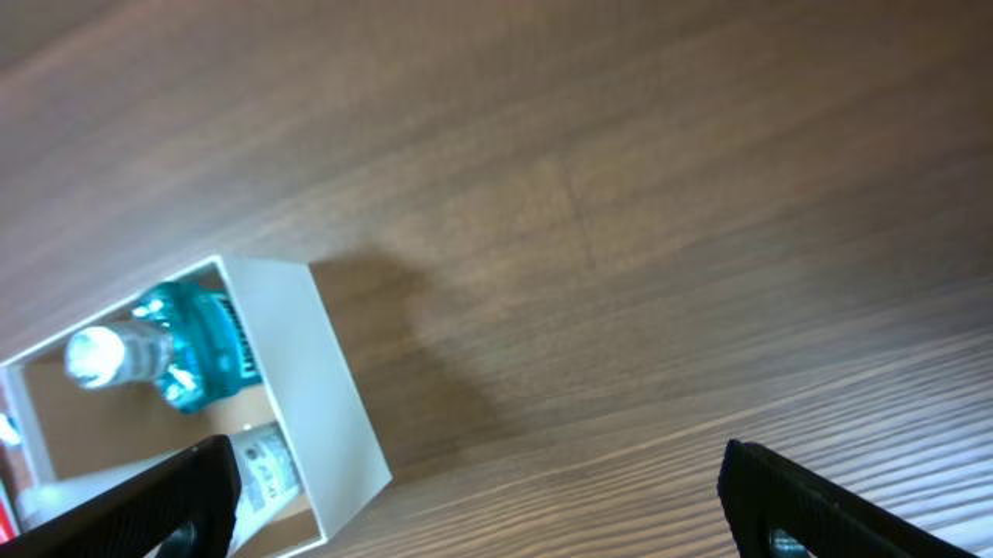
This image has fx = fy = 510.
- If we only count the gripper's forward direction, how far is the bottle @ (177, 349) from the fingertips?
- Still 15.4 centimetres.
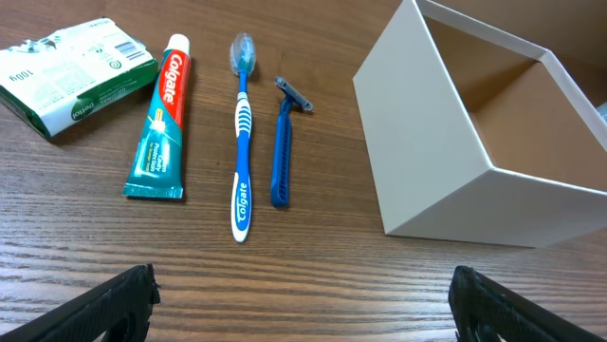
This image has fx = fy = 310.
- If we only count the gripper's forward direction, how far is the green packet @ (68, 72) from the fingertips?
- Still 12.5 centimetres.
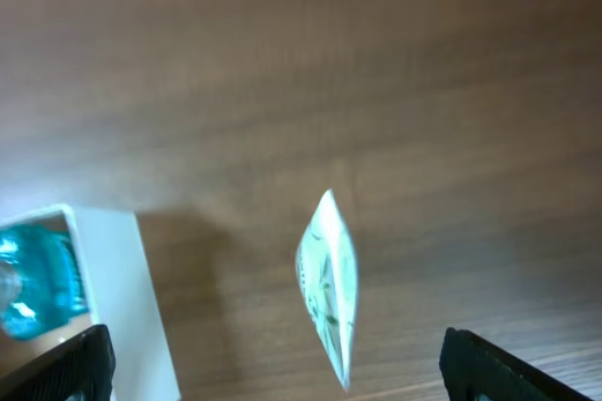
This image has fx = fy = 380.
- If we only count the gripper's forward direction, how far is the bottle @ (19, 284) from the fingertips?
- Still 11.3 centimetres.
